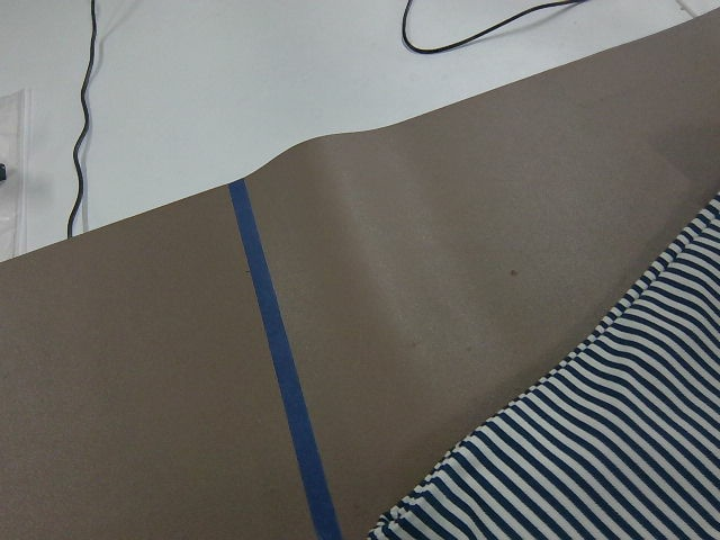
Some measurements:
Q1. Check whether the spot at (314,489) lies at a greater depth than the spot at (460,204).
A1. No

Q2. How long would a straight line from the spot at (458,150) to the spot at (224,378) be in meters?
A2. 0.177

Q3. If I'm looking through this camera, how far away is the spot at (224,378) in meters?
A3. 0.254

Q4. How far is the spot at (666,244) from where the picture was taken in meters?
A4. 0.254

